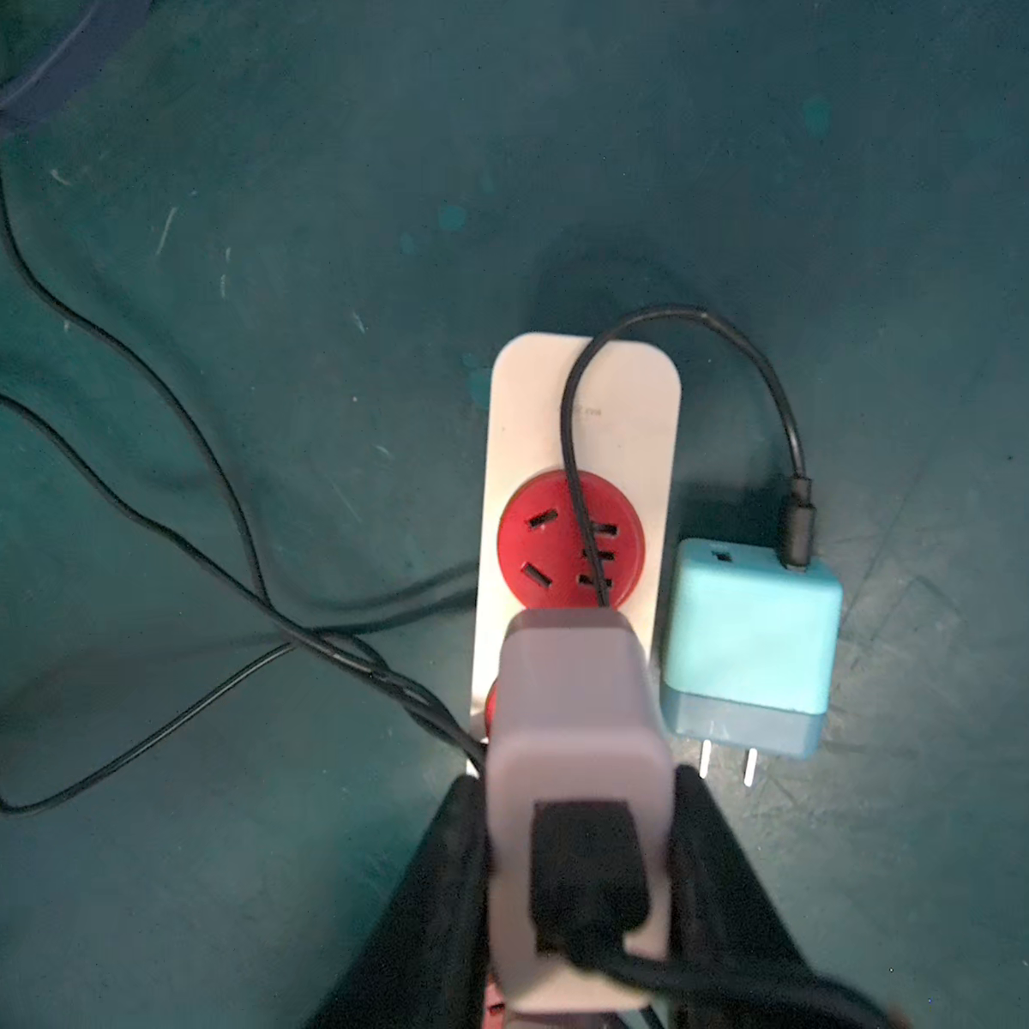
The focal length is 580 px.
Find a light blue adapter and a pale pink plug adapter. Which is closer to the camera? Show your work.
Light blue adapter: at (750, 660), depth ≈ 14.9 cm
Pale pink plug adapter: at (573, 712), depth ≈ 8.0 cm
Comparison: 8.0 < 14.9
Answer: pale pink plug adapter
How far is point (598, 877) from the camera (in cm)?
6.6
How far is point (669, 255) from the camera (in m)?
0.158
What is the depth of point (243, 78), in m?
0.167
